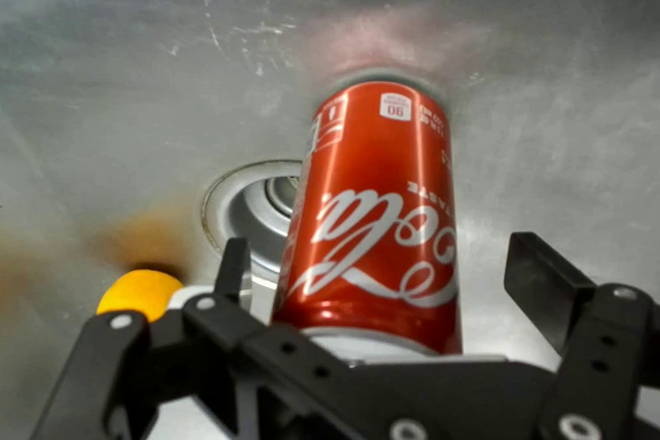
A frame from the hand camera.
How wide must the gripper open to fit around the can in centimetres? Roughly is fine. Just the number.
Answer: 5
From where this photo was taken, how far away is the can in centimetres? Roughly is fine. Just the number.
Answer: 14
